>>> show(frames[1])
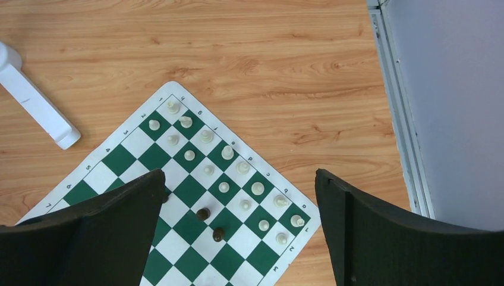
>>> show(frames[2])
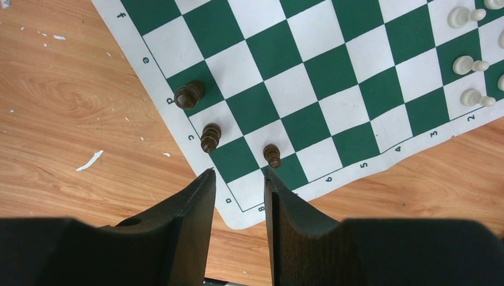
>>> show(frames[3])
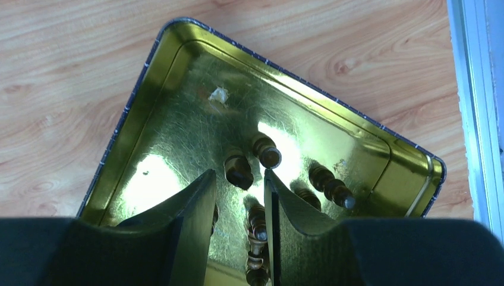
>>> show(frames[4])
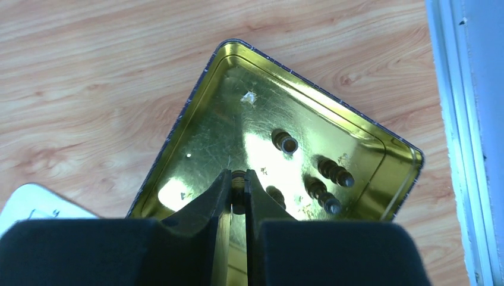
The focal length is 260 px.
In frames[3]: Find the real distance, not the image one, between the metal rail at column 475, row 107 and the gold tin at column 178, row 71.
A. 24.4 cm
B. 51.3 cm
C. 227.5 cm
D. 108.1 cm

A

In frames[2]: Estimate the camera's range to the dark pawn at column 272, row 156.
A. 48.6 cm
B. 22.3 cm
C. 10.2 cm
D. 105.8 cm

B

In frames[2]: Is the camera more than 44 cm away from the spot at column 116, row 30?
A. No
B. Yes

A

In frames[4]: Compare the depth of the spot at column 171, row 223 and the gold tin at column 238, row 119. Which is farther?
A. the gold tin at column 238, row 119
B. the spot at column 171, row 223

A

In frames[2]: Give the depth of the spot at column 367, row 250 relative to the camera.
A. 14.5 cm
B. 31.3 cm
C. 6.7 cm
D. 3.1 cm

D

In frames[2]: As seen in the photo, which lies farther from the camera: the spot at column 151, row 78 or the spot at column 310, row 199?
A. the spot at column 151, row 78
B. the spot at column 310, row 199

B

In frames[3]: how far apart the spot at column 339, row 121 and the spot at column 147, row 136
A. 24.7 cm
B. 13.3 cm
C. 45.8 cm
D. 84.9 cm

B

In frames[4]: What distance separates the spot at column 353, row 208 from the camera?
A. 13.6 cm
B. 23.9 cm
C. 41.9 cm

B

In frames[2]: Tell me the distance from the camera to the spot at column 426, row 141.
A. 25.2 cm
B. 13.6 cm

A

